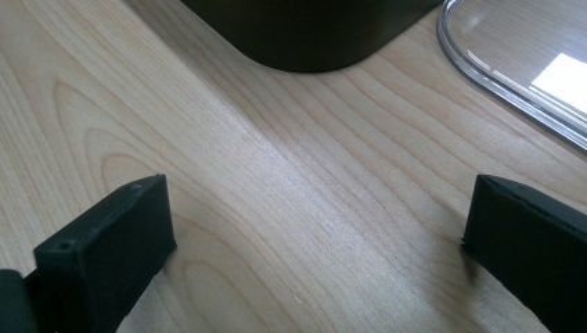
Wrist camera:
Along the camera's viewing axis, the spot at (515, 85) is 122 mm out.
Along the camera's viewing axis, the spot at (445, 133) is 112 mm out.
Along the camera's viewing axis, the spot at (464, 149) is 110 mm out.
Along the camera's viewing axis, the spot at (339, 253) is 93 mm out.
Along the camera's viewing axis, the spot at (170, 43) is 134 mm out.
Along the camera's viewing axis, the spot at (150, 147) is 110 mm out.
